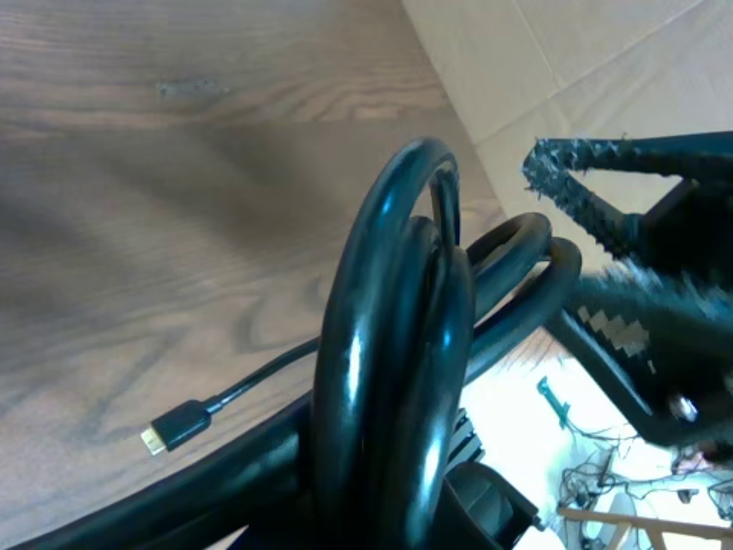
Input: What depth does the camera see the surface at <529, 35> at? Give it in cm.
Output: Approximately 78.5 centimetres.
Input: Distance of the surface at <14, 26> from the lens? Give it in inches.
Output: That's 15.8 inches.
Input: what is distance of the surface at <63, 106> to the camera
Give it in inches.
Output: Roughly 16.0 inches from the viewpoint.
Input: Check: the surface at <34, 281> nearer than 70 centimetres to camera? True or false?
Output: true
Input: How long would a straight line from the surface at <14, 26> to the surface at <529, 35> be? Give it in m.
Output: Roughly 0.691 metres in a straight line.
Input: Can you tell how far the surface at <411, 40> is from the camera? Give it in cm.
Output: 85.6 centimetres or so.
